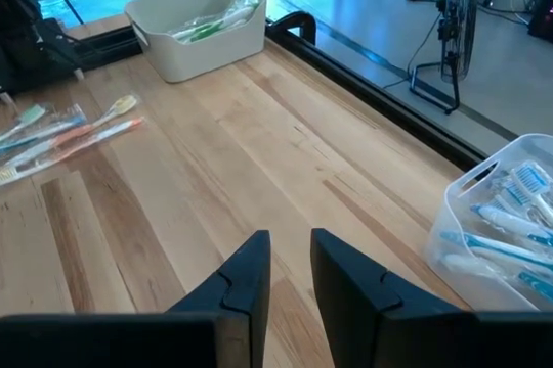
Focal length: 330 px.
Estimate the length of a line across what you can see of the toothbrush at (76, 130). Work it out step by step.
Actual span ≈ 17.0 cm
Edge pixels: (13, 165), (135, 99)
Apparent span = √((135 - 13)² + (165 - 99)²) = 139 px
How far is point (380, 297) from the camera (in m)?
0.06
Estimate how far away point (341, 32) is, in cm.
238.8
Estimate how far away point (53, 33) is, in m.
0.54
